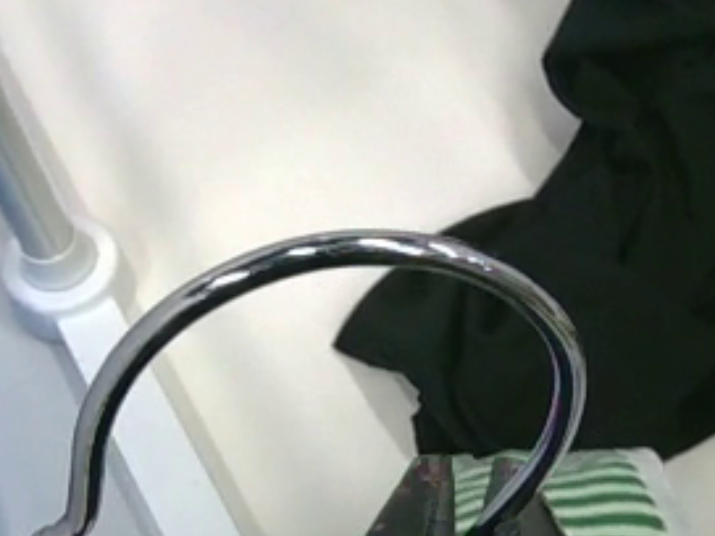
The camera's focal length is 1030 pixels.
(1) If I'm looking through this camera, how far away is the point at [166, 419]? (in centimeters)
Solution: That's 46.4cm.
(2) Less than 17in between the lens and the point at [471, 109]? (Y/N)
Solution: N
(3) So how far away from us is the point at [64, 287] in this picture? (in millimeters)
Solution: 492mm.
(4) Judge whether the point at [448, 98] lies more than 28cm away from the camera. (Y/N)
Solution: Y
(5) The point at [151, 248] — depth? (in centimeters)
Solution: It's about 53.8cm away.
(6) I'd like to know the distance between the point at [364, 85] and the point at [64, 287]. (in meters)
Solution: 0.203m or so.
